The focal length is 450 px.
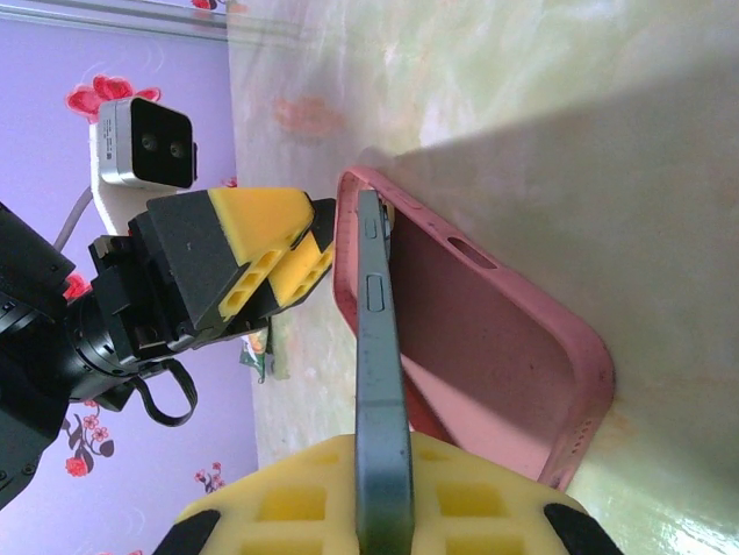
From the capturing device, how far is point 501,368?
126mm

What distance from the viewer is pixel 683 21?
8.0 centimetres

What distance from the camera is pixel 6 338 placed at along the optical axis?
9.67 inches

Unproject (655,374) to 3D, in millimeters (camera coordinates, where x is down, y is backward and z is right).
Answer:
(19, -89, 57)

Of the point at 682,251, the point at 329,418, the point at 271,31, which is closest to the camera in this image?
the point at 682,251

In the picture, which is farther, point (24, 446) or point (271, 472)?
point (24, 446)

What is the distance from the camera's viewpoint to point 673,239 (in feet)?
0.276

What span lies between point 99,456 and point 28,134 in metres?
0.446

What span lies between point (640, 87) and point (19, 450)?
317 millimetres

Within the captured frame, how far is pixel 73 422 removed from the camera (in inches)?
24.46

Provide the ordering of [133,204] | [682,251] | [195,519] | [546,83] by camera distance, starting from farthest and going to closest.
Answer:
[133,204] > [546,83] > [682,251] > [195,519]

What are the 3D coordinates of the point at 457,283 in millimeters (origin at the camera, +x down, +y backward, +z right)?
(2, -142, 27)

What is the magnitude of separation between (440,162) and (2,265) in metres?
0.219

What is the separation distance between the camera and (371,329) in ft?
0.288

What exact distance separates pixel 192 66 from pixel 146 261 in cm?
56.6

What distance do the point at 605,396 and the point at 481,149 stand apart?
0.076 m

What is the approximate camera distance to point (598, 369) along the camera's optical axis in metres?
0.094

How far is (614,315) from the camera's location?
3.82 inches

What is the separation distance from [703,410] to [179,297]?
192 mm

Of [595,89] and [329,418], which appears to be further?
[329,418]

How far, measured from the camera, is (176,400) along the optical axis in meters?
0.671

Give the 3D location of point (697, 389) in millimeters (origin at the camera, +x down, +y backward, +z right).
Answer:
(21, -82, 61)

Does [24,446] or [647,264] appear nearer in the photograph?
[647,264]
